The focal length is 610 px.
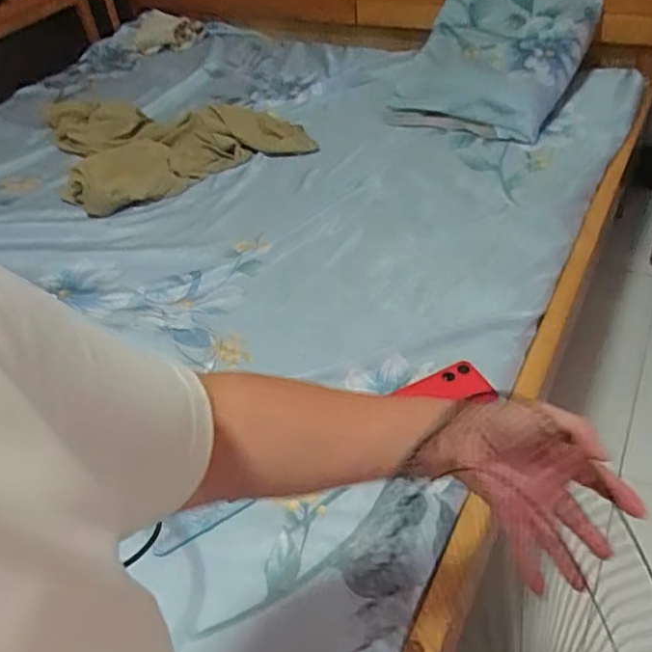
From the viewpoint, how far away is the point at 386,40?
1701 mm

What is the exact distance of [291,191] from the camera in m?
1.17

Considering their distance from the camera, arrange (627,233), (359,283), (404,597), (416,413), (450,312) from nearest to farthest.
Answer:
1. (416,413)
2. (404,597)
3. (450,312)
4. (359,283)
5. (627,233)

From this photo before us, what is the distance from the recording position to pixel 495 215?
104.0cm

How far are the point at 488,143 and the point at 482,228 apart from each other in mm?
281

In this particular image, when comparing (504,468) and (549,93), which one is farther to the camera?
(549,93)

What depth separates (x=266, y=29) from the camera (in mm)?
1820

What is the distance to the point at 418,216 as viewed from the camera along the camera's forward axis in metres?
1.06

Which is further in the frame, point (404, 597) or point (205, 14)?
point (205, 14)

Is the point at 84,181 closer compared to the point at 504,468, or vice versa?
the point at 504,468

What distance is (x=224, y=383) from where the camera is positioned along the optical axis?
39.7 cm

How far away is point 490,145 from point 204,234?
58.6 centimetres

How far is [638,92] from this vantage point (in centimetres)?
128.3

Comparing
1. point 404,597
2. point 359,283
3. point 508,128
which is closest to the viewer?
point 404,597

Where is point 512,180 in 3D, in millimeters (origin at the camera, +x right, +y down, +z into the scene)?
(344, -267, 1116)

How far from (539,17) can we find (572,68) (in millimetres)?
140

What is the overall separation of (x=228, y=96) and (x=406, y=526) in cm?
125.7

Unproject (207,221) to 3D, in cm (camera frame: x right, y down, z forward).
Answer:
(-22.3, -19.8, 114.8)

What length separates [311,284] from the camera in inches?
38.60

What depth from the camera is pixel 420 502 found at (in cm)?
66.5

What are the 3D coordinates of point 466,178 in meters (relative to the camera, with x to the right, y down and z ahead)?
(0.258, -0.270, 1.115)

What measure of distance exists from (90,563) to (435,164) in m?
1.09

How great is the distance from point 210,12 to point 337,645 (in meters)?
1.85
